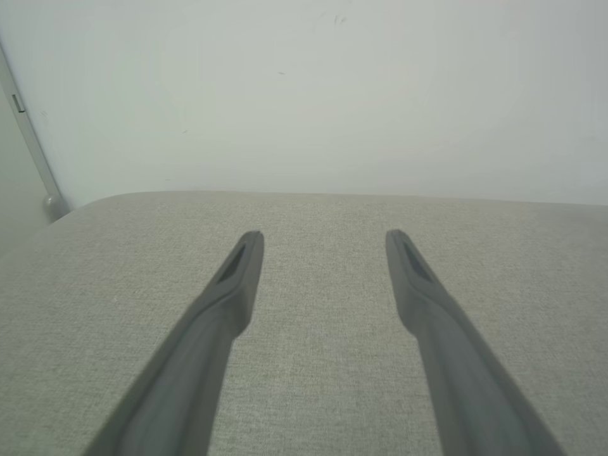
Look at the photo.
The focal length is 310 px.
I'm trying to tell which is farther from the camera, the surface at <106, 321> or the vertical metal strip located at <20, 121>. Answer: It's the vertical metal strip located at <20, 121>.
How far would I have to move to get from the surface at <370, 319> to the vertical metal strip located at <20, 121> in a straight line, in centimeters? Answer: Somewhere around 84.8 cm.
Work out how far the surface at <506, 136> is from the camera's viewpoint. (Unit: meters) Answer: 0.584 m or so.
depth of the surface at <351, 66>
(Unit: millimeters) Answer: The surface at <351, 66> sits about 561 mm away.
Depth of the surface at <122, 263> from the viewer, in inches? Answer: Estimated at 13.6 in.
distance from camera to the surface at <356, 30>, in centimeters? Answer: Roughly 52.8 cm.
